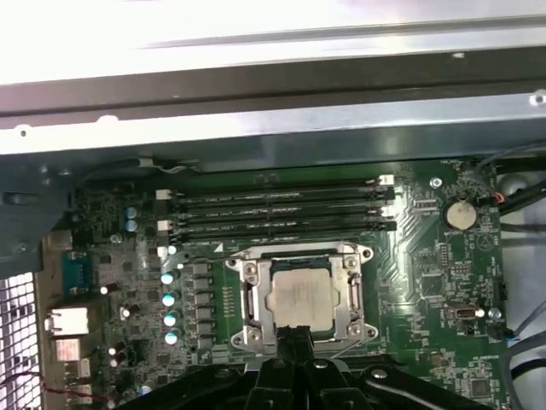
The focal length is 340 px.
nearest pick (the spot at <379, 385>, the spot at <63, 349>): the spot at <379, 385>
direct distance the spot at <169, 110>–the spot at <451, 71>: 0.074m
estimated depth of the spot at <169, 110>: 0.089m
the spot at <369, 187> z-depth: 0.232m
